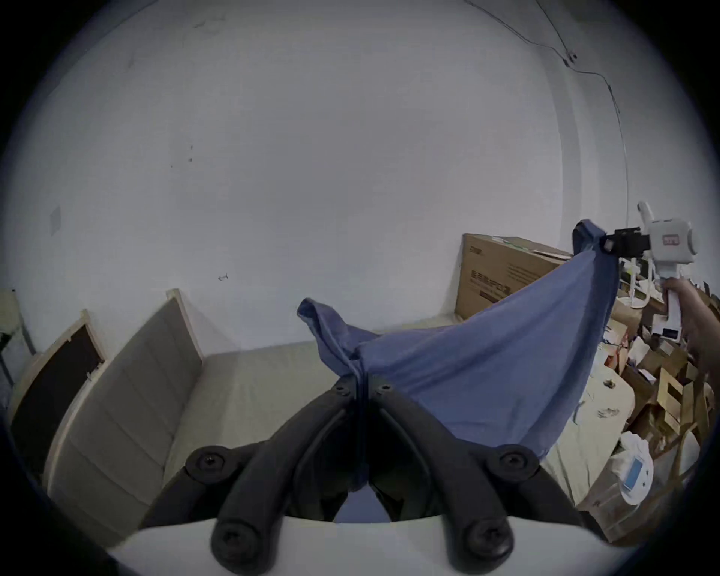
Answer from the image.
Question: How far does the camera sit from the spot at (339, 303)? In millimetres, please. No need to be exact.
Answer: 1034

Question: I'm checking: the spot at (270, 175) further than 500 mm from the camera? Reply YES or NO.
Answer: YES

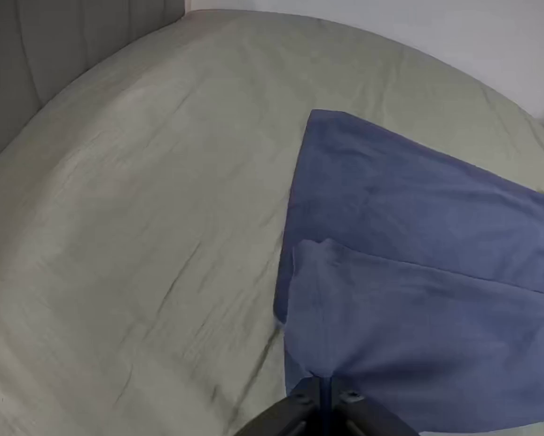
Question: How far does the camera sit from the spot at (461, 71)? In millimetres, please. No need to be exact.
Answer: 684

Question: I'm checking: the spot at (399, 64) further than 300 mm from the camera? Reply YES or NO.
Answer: YES

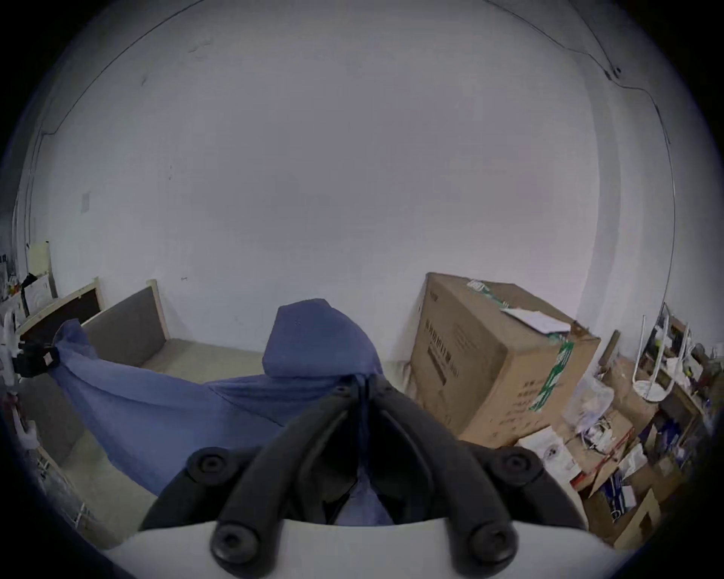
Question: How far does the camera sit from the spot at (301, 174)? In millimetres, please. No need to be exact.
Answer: 782

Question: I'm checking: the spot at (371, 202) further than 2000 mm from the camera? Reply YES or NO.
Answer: NO

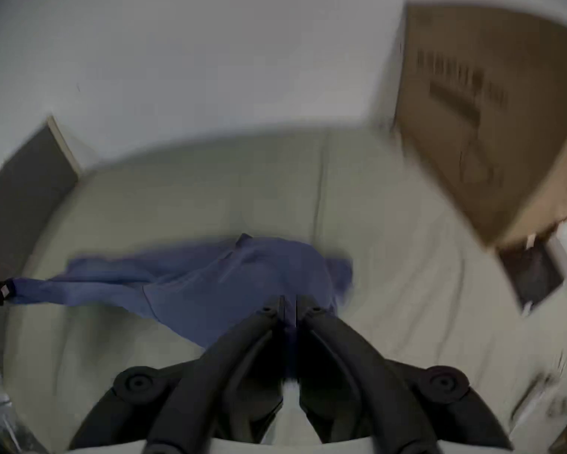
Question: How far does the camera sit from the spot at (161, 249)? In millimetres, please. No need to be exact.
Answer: 362

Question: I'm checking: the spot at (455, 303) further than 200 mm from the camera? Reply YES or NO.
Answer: YES

